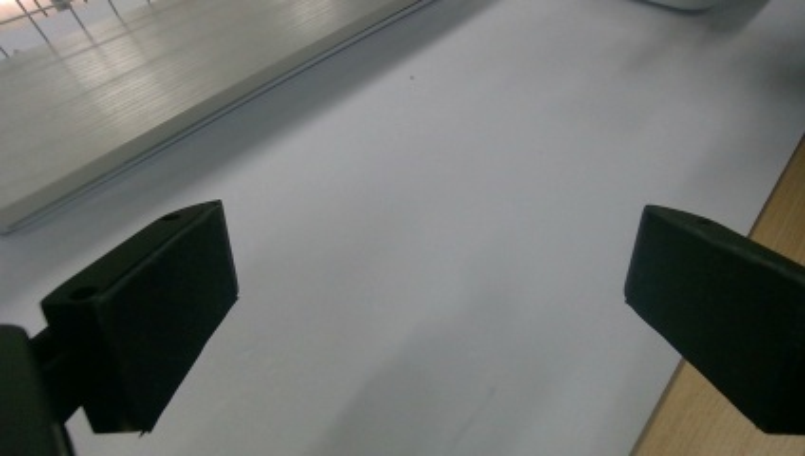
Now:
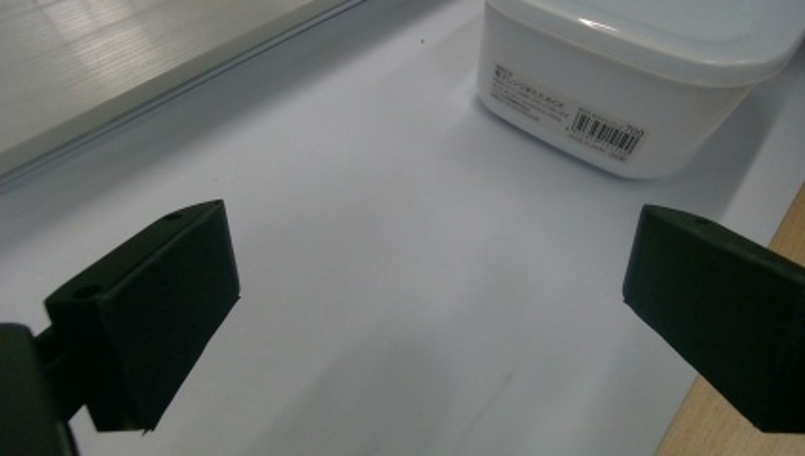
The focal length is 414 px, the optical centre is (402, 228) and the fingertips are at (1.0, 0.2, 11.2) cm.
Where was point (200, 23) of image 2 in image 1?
[209, 68]
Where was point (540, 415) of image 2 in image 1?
[524, 423]
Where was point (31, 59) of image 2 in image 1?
[53, 108]
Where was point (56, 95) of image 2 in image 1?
[75, 142]
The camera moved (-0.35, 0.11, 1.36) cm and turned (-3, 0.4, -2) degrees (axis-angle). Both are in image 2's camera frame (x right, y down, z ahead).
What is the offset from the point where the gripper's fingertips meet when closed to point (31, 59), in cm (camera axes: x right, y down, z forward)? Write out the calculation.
Same point in image 1: (53, 108)
Lens distortion: small
Without the rotation = (53, 108) rotated by (3, -0.4, 2) degrees = (47, 71)
Disparity in x = 47 − 31 = 16 px
Pixels from centre = 47 − 402 = -355 px
Depth = (focal length × move right − pixels from centre × move ahead) / disparity = (414 × (-0.35) − (-355) × 1.36) / 16 = (-144.9 − (-482.8)) / 16 = 337.9 / 16 = 21.1 cm
Right of the camera ≈ -19.1 cm
Down from the camera ≈ -8.7 cm
From the fingertips = (right, down, depth) − fingertips = (-19.1, -8.7, 21.1) − (1.0, 0.2, 11.2) = (-20.1, -8.9, 9.9) cm
Between the fingers? no
